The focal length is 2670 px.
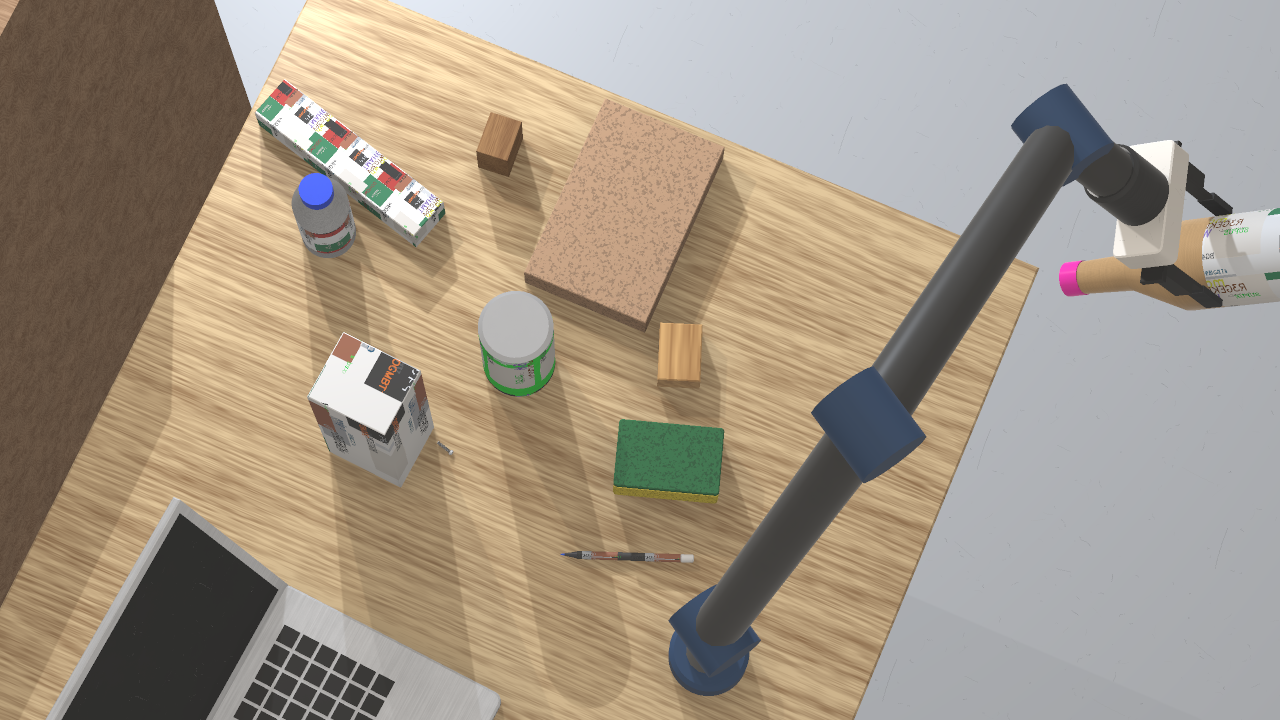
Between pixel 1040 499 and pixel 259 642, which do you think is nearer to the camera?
pixel 259 642

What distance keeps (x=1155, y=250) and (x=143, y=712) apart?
3.020 feet

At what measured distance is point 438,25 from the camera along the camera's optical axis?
252.8 centimetres

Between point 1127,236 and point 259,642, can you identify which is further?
point 259,642

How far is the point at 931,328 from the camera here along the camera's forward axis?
1.844m

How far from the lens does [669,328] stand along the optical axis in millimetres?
2424

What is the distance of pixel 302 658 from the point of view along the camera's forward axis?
2351 millimetres

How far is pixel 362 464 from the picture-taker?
2393mm

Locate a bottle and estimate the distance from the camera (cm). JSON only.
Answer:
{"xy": [323, 216], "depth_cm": 237.2}

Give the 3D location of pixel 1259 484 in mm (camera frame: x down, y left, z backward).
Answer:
(152, -756, -3256)

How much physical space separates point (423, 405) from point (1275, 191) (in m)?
1.454

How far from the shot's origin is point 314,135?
2.459m

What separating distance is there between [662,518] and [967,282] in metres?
0.597

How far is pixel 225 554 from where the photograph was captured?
2.276 metres

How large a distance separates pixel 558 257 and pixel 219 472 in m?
0.363

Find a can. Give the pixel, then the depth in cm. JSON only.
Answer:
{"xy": [517, 343], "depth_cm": 231.8}

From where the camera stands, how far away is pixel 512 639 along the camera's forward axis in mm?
2372

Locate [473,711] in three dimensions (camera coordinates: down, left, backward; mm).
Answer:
(309, 146, -2342)

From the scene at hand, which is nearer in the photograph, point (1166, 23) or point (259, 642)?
point (259, 642)
